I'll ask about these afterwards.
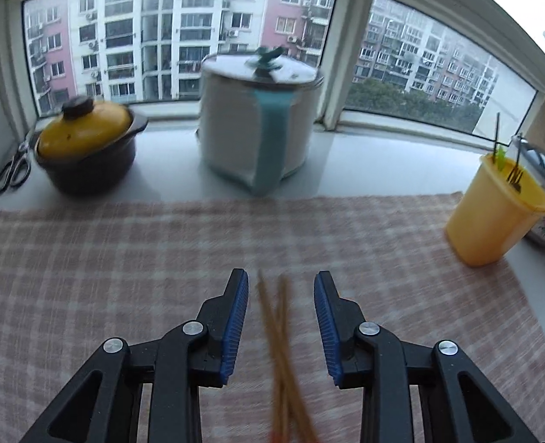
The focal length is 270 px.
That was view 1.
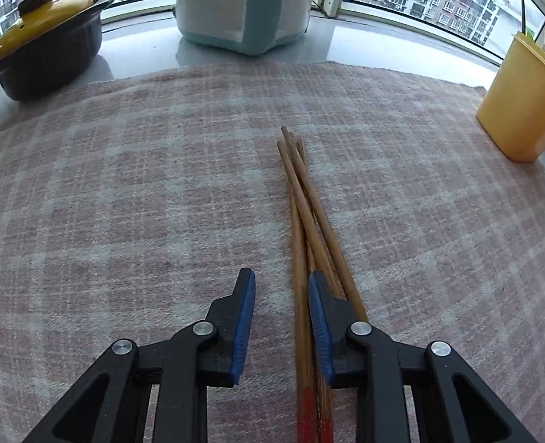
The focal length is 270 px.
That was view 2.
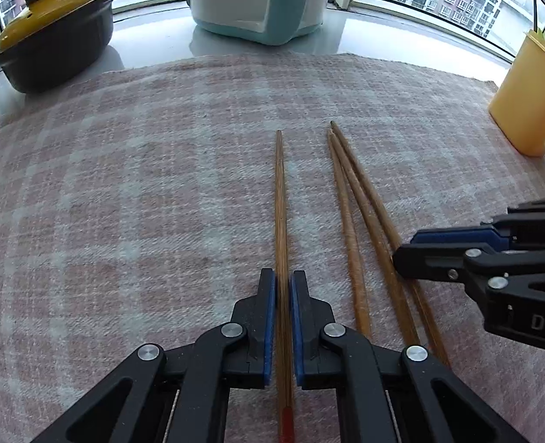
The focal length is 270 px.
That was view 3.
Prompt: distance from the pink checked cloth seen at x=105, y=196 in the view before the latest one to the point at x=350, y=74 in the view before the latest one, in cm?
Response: 26 cm

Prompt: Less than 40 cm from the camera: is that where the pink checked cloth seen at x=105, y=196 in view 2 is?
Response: yes

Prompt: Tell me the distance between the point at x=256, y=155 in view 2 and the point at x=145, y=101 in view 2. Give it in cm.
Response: 11 cm

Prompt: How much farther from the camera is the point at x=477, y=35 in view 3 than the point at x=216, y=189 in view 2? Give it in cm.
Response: 29 cm

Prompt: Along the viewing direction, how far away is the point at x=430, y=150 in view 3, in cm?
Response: 19 cm

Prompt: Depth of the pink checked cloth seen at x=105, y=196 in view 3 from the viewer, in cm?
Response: 14 cm

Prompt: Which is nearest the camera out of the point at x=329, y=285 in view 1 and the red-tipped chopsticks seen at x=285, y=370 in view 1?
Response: the point at x=329, y=285 in view 1

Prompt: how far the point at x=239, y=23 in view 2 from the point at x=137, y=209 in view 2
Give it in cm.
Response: 20 cm

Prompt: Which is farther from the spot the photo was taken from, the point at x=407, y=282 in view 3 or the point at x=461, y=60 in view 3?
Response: the point at x=461, y=60 in view 3

